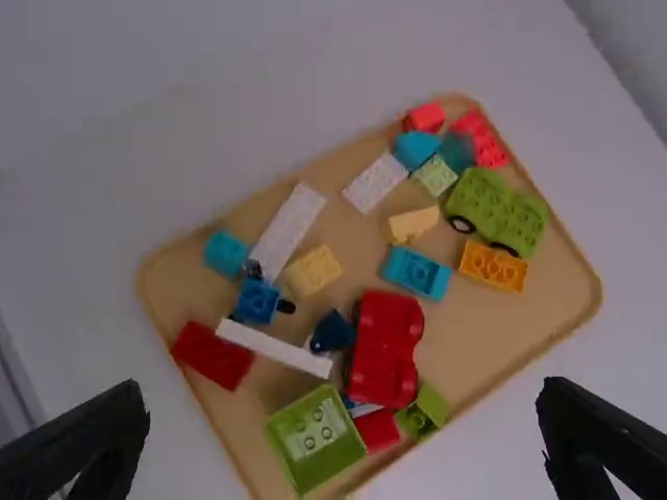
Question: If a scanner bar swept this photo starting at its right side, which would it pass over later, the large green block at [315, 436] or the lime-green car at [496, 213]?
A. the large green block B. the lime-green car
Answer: A

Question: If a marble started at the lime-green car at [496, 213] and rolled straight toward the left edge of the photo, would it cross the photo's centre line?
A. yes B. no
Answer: A

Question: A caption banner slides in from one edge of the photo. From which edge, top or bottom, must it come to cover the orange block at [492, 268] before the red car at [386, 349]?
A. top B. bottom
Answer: A

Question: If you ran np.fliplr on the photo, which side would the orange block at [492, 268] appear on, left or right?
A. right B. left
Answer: B

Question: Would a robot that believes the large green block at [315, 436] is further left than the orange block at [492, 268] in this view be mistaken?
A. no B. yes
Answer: A

